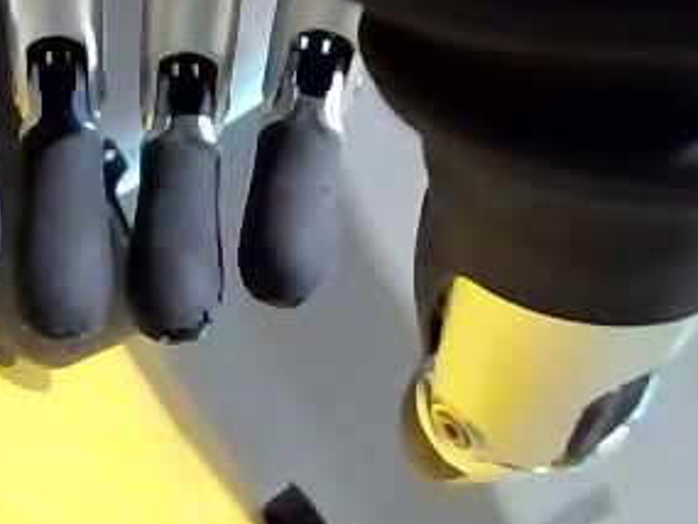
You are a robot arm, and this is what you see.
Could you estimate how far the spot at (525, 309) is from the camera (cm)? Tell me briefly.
Measured from the camera, the spot at (525, 309) is 11.5 centimetres away.
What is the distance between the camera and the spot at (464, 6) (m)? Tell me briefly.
Along the camera's viewing axis, the spot at (464, 6) is 0.062 metres out.
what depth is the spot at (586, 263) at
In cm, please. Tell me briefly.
Relative to the camera, the spot at (586, 263) sits at a depth of 9.9 centimetres.
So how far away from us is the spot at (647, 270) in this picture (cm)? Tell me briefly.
The spot at (647, 270) has a depth from the camera of 9.7 centimetres.
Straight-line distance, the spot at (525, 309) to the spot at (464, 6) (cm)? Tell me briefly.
The Euclidean distance from the spot at (525, 309) to the spot at (464, 6) measures 6.2 centimetres.
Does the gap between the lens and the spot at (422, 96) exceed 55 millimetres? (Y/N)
Y
